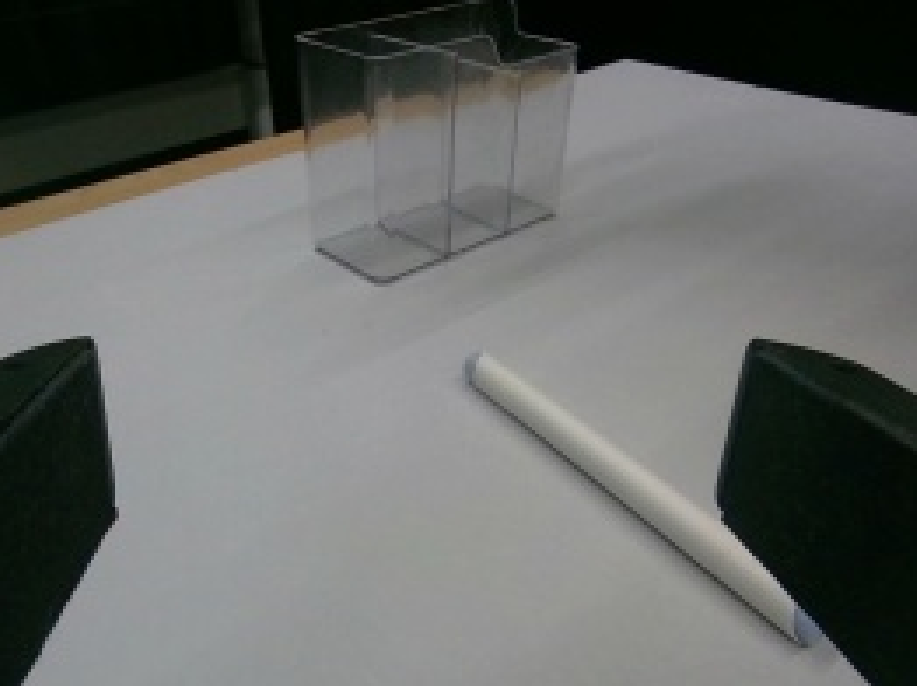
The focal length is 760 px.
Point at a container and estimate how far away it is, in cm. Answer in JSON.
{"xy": [439, 89], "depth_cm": 32.7}
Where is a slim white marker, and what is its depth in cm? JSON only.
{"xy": [701, 537], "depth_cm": 21.5}
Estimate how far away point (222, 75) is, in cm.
184.8
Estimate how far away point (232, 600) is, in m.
0.22
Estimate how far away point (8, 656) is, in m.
0.08
